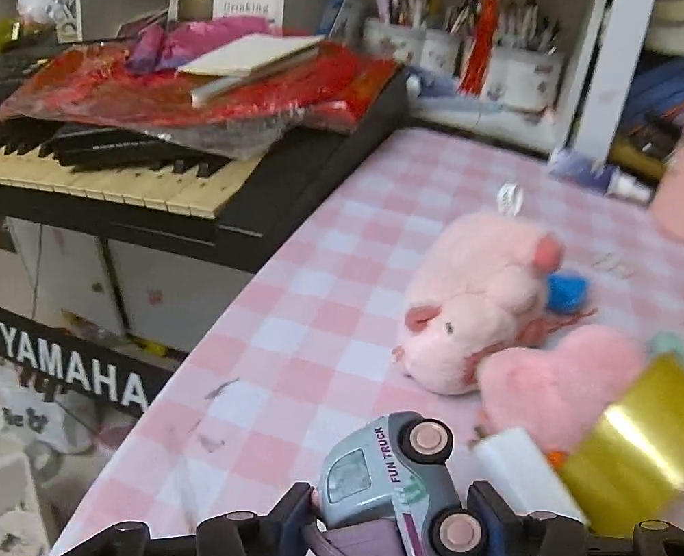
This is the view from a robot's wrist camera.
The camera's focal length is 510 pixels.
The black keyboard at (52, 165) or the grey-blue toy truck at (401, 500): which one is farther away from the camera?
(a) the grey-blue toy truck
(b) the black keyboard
(b) the black keyboard
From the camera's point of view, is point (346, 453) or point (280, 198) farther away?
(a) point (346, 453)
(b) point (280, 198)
(b) point (280, 198)
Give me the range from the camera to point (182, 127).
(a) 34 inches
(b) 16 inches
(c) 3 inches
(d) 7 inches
(b) 16 inches
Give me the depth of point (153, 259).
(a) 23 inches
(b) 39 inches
(b) 39 inches
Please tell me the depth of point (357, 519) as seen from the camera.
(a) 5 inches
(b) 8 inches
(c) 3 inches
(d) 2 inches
(a) 5 inches
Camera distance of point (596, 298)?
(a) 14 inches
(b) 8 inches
(a) 14 inches
